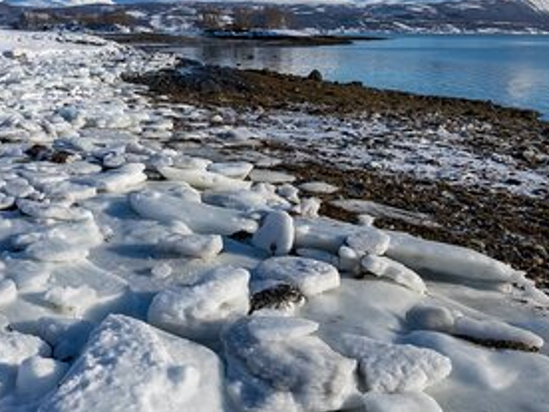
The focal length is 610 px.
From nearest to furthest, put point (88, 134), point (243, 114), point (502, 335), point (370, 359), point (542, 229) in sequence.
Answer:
point (370, 359)
point (502, 335)
point (542, 229)
point (88, 134)
point (243, 114)

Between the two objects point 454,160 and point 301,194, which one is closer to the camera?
point 301,194

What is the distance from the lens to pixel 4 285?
12.7 feet

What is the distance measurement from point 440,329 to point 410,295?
18.7 inches

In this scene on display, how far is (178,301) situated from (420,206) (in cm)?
480

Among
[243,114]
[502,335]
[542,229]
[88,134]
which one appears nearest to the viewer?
[502,335]

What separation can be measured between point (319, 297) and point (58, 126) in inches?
270

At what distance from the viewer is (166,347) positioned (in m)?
3.43

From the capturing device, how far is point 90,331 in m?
3.56

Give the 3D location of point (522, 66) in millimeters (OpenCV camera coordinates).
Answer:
(15683, -9307, 43809)

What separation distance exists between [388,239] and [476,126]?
11.4 meters

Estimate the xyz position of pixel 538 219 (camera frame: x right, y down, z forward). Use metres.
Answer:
(2.95, 0.13, 7.94)

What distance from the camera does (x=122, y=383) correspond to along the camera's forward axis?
296cm

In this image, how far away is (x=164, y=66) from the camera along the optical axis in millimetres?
24935

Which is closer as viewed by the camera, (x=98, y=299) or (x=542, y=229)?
(x=98, y=299)

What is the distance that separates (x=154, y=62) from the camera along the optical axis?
27.3 m

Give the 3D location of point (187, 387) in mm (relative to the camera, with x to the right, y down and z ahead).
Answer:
(-449, 898, 3094)

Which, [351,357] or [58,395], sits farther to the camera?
[351,357]

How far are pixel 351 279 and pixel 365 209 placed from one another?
8.84ft

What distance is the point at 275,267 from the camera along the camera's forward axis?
460 centimetres

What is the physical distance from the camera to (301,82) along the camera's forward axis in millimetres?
21860

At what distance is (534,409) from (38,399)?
103 inches

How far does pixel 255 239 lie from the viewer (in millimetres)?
5309
